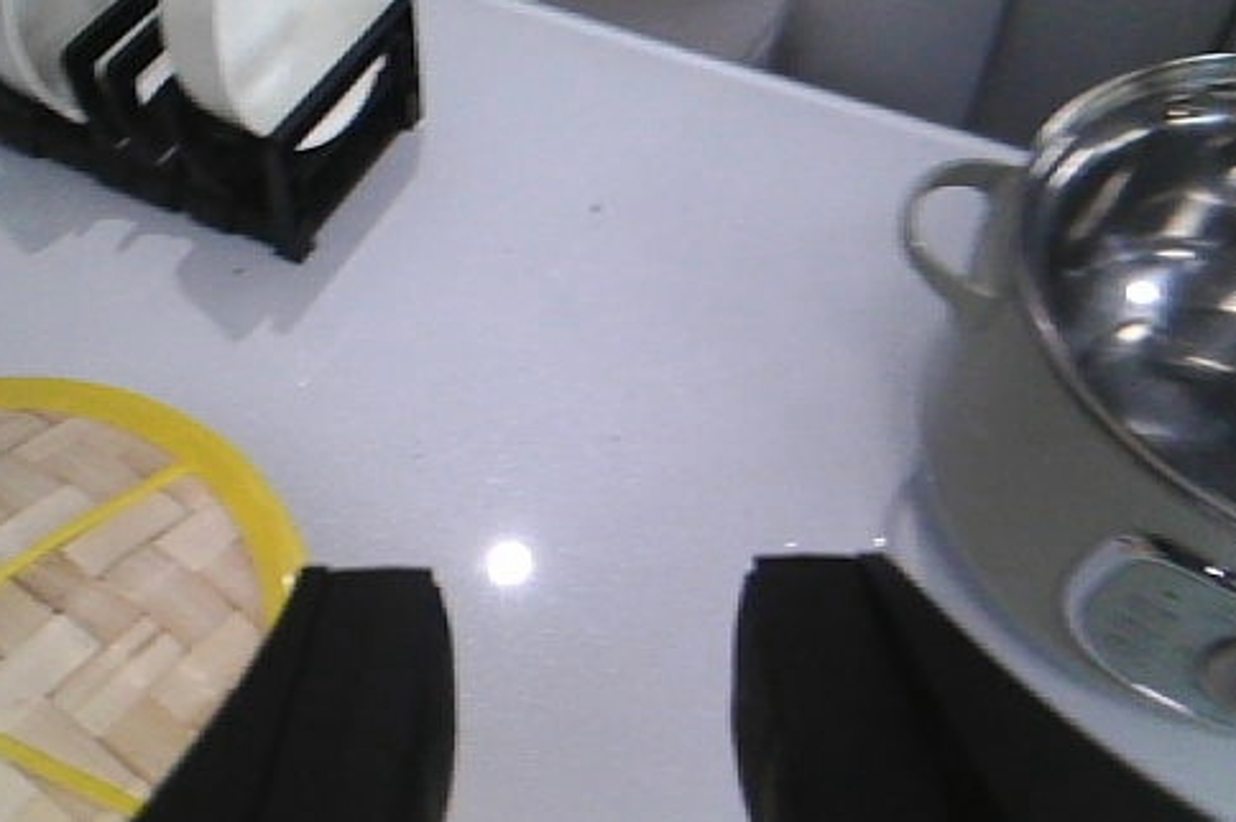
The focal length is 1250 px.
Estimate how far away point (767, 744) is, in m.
0.09
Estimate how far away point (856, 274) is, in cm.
62.5
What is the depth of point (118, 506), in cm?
36.8
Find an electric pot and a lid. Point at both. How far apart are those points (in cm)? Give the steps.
Electric pot: pixel (1196, 578), depth ≈ 39.8 cm
Lid: pixel (1211, 195), depth ≈ 46.1 cm
Difference across the image ≈ 13.1 cm
Depth difference = 46.1 - 39.8 = 6.3 cm
Distance = √(difference across the image² + depth difference²) = √(13.1² + 6.3²) = 14.5 cm
